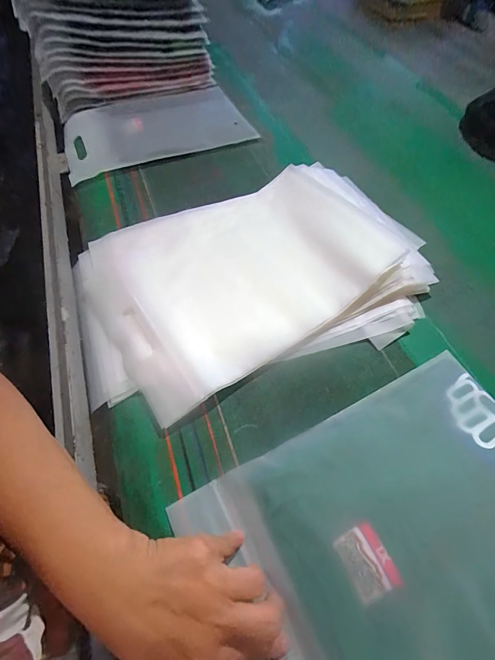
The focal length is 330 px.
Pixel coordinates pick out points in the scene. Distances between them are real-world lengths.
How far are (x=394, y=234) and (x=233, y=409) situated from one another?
13.18 inches

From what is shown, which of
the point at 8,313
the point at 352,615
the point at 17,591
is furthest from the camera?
the point at 8,313

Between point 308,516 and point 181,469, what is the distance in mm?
133

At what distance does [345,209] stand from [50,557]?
0.520m

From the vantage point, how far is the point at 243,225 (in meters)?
0.521

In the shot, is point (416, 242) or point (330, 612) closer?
point (330, 612)

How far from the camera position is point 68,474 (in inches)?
10.01

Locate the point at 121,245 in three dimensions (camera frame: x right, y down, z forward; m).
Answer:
(-0.189, -0.127, 0.498)

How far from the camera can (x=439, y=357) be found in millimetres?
400

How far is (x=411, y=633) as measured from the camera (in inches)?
10.53

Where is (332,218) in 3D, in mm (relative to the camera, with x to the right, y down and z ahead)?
(128, -168, 498)

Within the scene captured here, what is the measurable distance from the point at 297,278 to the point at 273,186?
0.188m

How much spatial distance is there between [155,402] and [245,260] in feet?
0.817

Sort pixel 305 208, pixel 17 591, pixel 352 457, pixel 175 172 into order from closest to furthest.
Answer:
1. pixel 17 591
2. pixel 352 457
3. pixel 305 208
4. pixel 175 172

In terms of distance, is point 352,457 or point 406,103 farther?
point 406,103

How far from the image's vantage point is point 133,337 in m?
0.411

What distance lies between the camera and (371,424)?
35.6 cm

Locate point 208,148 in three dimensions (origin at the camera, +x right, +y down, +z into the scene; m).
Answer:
(-0.080, -0.370, 0.672)

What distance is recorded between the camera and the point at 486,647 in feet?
0.857

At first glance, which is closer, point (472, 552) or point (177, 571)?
point (177, 571)

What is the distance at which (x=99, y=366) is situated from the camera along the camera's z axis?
41.0 centimetres

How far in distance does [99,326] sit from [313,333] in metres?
0.274

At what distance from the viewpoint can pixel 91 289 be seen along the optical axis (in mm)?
473
